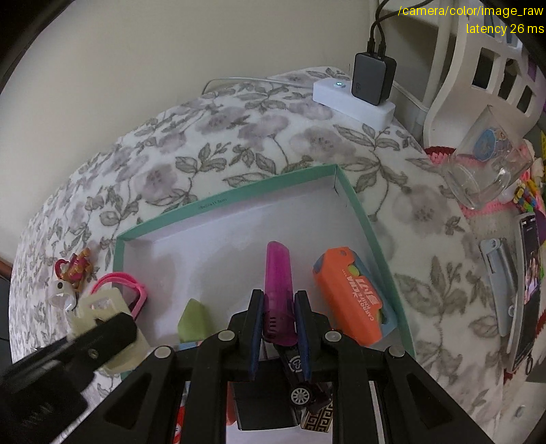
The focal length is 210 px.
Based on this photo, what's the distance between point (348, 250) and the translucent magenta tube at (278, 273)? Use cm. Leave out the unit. 5.3
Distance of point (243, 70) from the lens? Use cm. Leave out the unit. 31.5
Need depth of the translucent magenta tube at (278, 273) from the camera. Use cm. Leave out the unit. 13.5
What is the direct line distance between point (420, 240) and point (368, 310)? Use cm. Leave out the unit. 9.7
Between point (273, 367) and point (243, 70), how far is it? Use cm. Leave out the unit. 46.7
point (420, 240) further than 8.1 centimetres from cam Yes.
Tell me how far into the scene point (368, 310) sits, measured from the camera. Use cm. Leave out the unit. 11.4
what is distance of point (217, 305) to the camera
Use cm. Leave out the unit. 16.0
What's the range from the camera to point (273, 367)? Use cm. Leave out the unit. 11.1
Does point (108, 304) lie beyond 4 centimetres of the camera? Yes.
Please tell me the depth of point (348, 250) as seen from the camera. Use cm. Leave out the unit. 14.4
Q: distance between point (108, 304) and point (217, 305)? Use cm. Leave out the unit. 8.8
